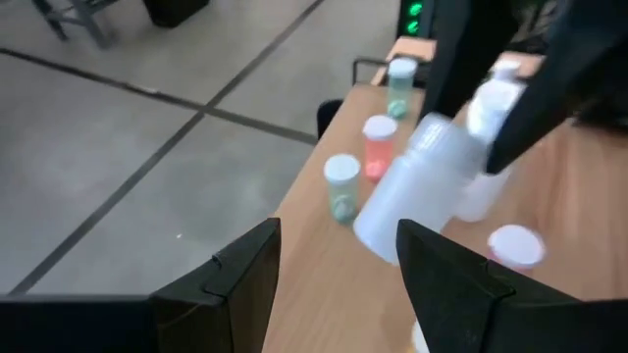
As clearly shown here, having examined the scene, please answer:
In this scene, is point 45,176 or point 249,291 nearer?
point 249,291

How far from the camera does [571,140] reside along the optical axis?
0.505 meters

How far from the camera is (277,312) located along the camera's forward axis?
0.236 m

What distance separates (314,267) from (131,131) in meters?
2.104

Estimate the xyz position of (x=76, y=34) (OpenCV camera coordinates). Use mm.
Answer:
(-2255, -1360, 2949)

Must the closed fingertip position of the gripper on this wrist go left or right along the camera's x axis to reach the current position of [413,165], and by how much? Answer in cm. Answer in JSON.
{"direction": "right", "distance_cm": 3.1}

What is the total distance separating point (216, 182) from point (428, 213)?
1613 millimetres

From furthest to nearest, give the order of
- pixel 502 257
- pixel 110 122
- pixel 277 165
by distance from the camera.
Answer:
pixel 110 122, pixel 277 165, pixel 502 257

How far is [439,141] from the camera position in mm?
128

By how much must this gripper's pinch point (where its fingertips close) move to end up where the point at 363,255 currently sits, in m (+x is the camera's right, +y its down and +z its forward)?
(0.028, 0.042, 0.148)

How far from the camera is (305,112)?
6.391 ft

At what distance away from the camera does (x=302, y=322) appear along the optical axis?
229 millimetres

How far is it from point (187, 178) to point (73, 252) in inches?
23.76

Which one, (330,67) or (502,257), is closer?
(502,257)

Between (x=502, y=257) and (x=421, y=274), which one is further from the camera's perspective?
(x=502, y=257)

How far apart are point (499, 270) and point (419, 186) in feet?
0.217

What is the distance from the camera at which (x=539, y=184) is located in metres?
0.459

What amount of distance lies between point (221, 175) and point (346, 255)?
1513mm

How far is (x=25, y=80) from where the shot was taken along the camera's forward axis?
2.489 meters

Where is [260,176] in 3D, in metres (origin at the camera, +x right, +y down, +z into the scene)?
(-0.288, -0.013, 1.647)

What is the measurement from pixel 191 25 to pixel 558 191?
10.433 feet

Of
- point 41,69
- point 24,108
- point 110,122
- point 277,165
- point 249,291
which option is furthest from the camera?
point 41,69

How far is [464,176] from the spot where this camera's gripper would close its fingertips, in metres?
0.058

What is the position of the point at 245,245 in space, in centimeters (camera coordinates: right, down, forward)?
(-1.8, 1.7, 8.2)

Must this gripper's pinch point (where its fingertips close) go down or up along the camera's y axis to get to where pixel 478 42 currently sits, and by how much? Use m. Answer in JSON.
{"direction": "up", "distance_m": 0.076}

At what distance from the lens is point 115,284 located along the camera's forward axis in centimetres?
133.0

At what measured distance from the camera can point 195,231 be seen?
1.463 metres
